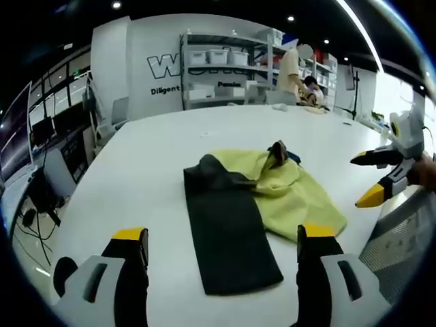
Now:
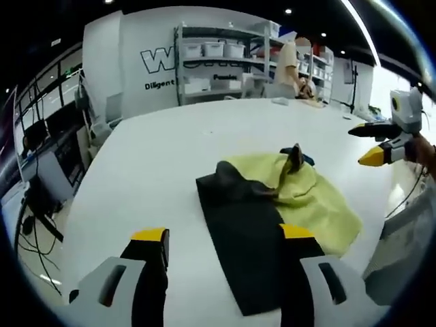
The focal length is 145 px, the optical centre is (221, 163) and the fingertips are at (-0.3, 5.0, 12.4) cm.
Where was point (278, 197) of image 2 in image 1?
[256, 187]
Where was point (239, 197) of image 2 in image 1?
[219, 185]
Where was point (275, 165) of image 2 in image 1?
[259, 160]
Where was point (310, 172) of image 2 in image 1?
[294, 168]
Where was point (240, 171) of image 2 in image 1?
[223, 163]
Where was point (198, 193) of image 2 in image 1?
[184, 182]
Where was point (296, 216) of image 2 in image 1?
[272, 205]
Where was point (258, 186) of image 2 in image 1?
[238, 176]
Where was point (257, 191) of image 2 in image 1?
[235, 180]
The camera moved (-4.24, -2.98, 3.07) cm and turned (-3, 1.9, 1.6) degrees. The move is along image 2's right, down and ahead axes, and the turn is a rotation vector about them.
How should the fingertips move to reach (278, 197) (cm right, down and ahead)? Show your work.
Same point in image 1: (256, 187)
Lens distortion: too large to triangulate
Estimated depth ≈ 24.2 cm
Right of the camera ≈ 10.3 cm
Down from the camera ≈ 6.1 cm
From the fingertips = (right, down, depth) - fingertips = (10.3, 6.1, 24.2) - (-0.3, 5.0, 12.4) = (10.6, 1.1, 11.8) cm
Would closing now pinch that exact spot? no
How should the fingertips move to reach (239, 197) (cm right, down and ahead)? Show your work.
Same point in image 1: (219, 185)
Lens distortion: small
Without the rotation = (219, 185) rotated by (3, -1.9, -1.6) degrees = (215, 177)
Parallax in x = 215 - 239 = -24 px
Pixels from centre = 215 - 221 = -6 px
Depth = (focal length * move right - pixels from centre * move ahead) / parallax = (145 * (-4.24) - (-6) * 3.07) / (-24) = (-614.8 - (-18.42)) / (-24) = -596.38 / (-24) = 24.8 cm
Right of the camera = (x - centre x) * depth / focal length = (239 - 221) * 24.8 / 145 = 3.1 cm
Down from the camera = (y - centre y) * depth / focal length = (197 - 163) * 24.8 / 145 = 5.8 cm
From the fingertips = (right, down, depth) - fingertips = (3.1, 5.8, 24.8) - (-0.3, 5.0, 12.4) = (3.4, 0.8, 12.4) cm
Would closing now pinch that exact spot? no
